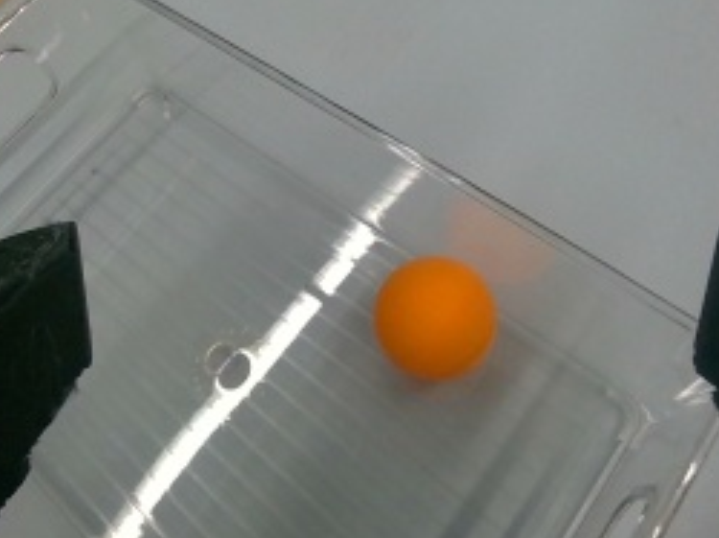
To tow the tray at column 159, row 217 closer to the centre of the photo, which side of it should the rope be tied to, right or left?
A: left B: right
B
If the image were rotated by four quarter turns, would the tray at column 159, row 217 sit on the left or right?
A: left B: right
A
